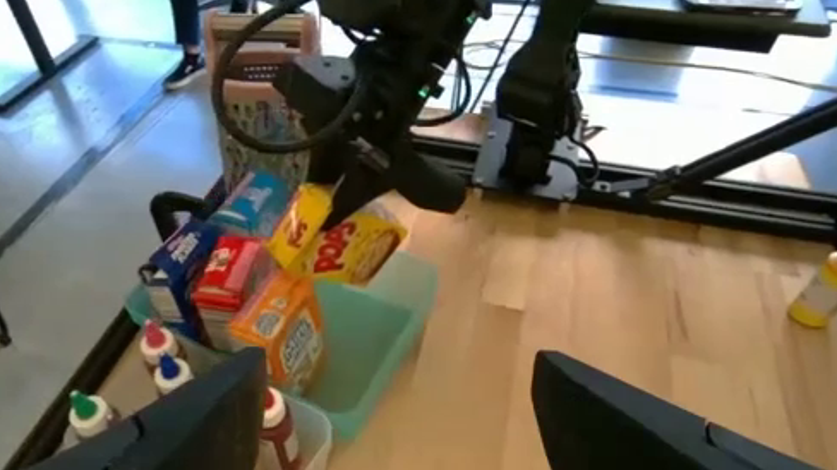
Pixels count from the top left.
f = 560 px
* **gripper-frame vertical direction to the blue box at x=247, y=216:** down
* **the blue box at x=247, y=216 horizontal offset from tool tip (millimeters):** 104 to the left
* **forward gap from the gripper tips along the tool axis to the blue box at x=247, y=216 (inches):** 16
